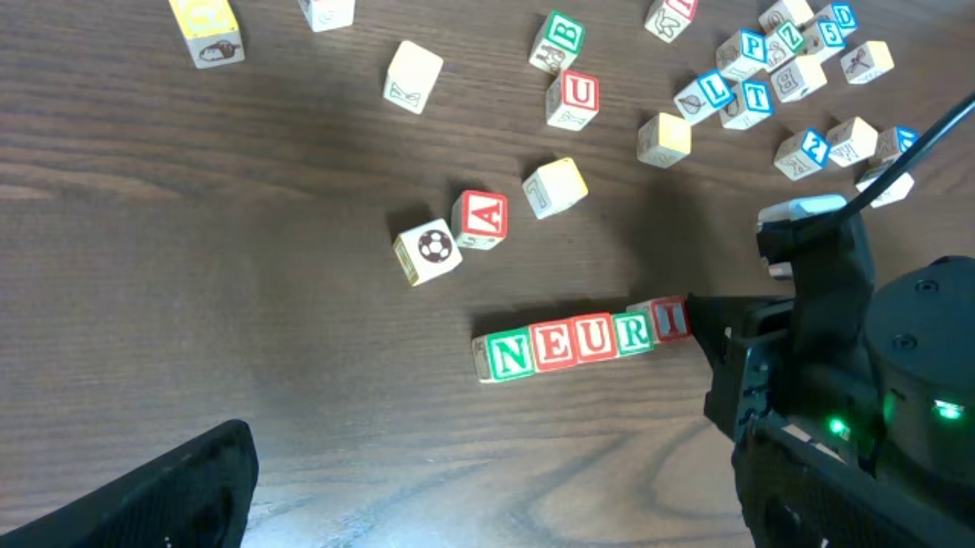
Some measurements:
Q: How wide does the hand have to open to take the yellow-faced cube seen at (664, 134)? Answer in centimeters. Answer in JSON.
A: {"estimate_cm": 4.0}
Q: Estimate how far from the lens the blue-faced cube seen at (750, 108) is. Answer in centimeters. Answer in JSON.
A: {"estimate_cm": 42.5}
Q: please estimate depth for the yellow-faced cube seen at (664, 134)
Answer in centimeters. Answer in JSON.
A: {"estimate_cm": 38.5}
